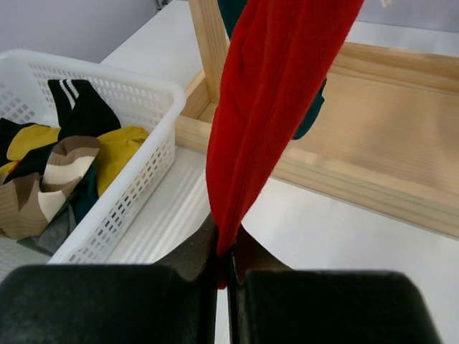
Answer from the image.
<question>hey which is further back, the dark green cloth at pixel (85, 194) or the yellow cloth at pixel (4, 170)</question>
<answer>The yellow cloth.</answer>
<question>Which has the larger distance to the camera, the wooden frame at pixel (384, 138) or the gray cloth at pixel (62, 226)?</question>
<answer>The wooden frame.</answer>
